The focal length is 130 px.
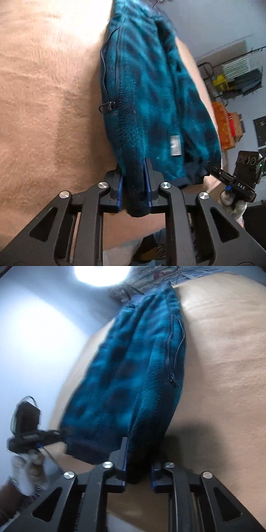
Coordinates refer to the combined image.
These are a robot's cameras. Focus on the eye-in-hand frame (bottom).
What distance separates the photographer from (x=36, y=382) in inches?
19.71

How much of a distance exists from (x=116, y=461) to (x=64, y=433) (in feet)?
0.627

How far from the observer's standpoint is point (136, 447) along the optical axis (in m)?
0.092

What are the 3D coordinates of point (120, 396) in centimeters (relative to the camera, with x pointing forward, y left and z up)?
(17.8, 1.8, 0.4)

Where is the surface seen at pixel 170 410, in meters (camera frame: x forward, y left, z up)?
(0.101, -0.030, -0.009)

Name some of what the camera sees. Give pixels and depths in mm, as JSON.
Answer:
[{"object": "jacket", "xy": [134, 364], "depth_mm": 193}, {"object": "tan blanket", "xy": [237, 368], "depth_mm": 102}]

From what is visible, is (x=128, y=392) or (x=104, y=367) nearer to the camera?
(x=128, y=392)

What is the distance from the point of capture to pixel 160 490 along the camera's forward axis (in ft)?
0.208

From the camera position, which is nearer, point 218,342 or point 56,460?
point 218,342

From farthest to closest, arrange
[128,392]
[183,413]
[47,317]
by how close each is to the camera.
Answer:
[47,317]
[128,392]
[183,413]

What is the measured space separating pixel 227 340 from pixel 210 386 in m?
0.080

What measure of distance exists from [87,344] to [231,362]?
2.649 feet

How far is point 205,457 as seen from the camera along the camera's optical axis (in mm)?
92

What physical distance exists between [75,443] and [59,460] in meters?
0.167

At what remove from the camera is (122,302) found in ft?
3.264

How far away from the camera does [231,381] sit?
0.102m

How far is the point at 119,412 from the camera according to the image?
168mm

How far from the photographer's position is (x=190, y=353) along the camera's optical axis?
15.8cm
